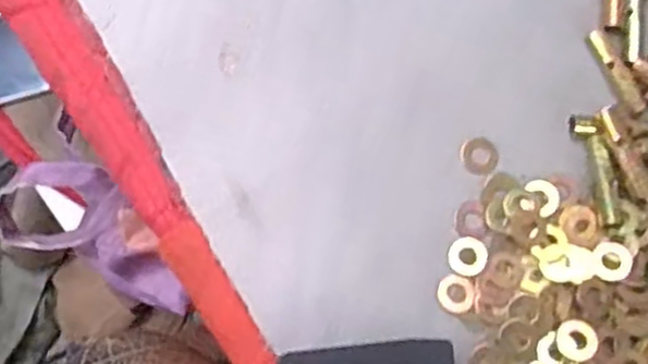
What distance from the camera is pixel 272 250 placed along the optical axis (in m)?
0.334

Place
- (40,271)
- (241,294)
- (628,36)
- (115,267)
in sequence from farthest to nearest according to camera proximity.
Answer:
(40,271)
(115,267)
(628,36)
(241,294)

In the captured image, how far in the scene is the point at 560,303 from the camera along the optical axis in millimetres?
333

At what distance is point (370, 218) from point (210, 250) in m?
0.072

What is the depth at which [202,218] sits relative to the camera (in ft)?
1.091

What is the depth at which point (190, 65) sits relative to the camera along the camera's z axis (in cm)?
34.1

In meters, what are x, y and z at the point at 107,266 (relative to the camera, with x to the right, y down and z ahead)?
(-0.124, 0.048, 0.434)

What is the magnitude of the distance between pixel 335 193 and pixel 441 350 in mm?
82

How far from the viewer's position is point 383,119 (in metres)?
0.351

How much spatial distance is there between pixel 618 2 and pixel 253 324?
226mm

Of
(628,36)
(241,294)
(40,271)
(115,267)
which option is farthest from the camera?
(40,271)

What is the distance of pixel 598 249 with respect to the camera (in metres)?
0.338

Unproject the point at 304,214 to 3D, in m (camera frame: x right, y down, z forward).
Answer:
(-0.009, 0.014, 0.338)

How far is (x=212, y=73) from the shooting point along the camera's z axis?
342 millimetres

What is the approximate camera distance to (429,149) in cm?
35.1

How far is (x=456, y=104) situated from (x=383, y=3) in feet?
0.191

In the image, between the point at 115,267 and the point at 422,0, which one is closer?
the point at 422,0

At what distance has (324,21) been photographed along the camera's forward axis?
1.158 feet

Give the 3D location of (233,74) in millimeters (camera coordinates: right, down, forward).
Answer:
(-41, -48, 343)

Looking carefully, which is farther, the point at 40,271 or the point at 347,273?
the point at 40,271

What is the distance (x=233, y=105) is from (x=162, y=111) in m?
0.032

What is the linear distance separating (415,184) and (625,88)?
0.355 feet
